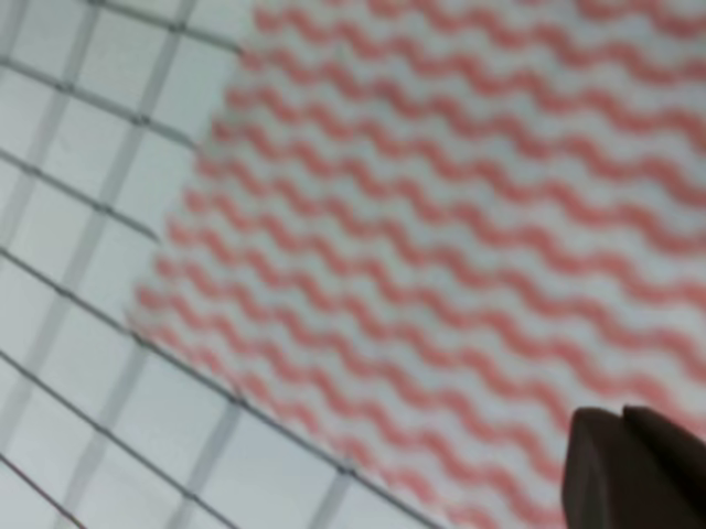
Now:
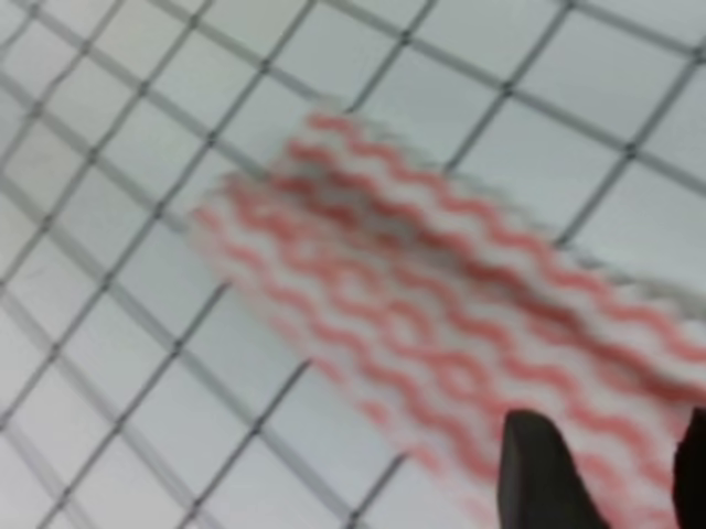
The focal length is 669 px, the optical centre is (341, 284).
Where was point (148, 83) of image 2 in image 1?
out of view
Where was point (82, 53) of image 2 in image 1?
out of view
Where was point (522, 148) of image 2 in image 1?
out of view
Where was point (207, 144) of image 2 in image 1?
out of view
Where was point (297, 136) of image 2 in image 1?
out of view
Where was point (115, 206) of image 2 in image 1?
out of view
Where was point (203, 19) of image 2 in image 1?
out of view
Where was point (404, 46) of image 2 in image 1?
out of view
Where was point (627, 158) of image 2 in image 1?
out of view
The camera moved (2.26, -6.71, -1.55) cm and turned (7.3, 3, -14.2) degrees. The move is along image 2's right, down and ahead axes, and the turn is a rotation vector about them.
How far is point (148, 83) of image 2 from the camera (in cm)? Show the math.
In image 1: out of view, so can't triangulate
Estimated depth ≈ 30.2 cm
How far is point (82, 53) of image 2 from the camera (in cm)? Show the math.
In image 1: out of view, so can't triangulate
Estimated depth ≈ 32.2 cm
